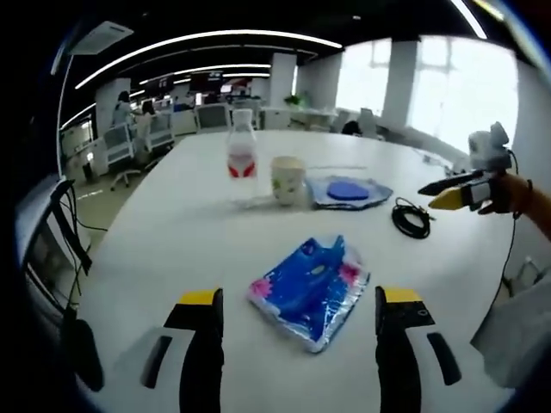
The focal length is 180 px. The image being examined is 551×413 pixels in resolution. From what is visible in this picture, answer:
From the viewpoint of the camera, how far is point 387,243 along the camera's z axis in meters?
0.29

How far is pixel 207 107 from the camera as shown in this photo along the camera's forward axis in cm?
162.8

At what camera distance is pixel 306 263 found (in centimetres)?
23.2

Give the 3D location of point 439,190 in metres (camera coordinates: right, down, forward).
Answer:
(0.236, -0.035, 0.227)

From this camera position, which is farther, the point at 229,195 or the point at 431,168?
the point at 431,168

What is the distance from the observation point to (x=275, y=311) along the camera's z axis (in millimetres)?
156

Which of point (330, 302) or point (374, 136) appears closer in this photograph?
point (330, 302)

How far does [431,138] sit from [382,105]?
1.30 meters

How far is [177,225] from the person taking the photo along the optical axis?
0.896 feet

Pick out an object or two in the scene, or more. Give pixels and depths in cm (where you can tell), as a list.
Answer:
- clear plastic bottle [241,156]
- coiled black cable [411,219]
- paper cup [287,179]: 31.6 cm
- white table [164,249]: 22.4 cm
- flat blue plastic packet [309,290]: 18.9 cm

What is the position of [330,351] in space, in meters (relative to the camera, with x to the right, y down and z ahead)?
(0.037, 0.142, 0.144)

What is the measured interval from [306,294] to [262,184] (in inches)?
11.56

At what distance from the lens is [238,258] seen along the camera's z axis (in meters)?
0.24

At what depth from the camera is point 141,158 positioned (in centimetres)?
194.6

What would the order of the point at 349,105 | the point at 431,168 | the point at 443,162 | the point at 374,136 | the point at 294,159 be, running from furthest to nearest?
1. the point at 349,105
2. the point at 374,136
3. the point at 443,162
4. the point at 431,168
5. the point at 294,159

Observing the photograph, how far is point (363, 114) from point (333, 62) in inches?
135.56

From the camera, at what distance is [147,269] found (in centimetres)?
18.9

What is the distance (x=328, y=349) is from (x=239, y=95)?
635.3 cm
